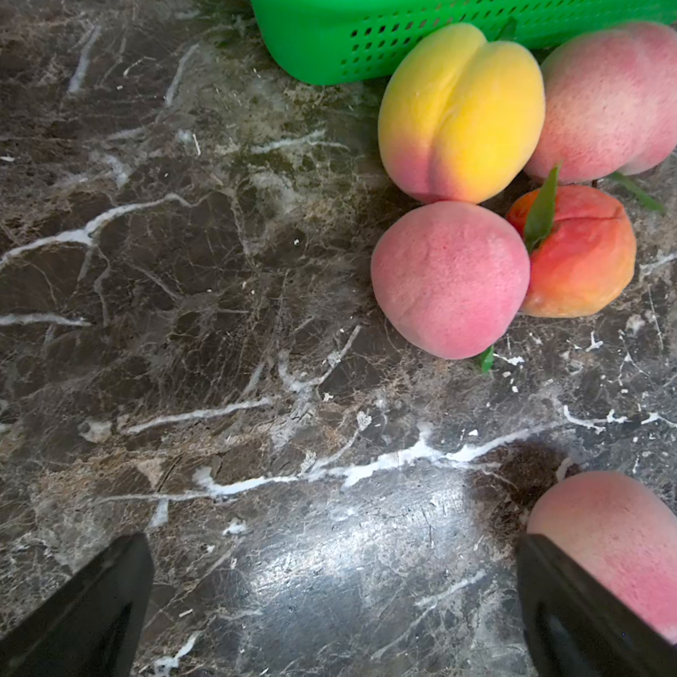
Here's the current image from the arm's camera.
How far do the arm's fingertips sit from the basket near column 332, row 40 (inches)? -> 8.4 inches.
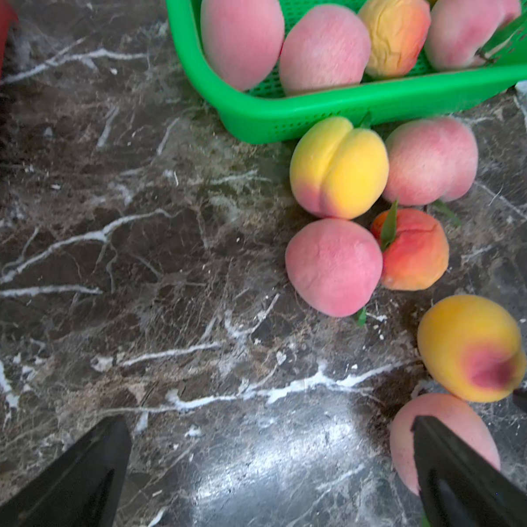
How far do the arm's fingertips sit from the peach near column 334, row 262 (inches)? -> 5.7 inches.
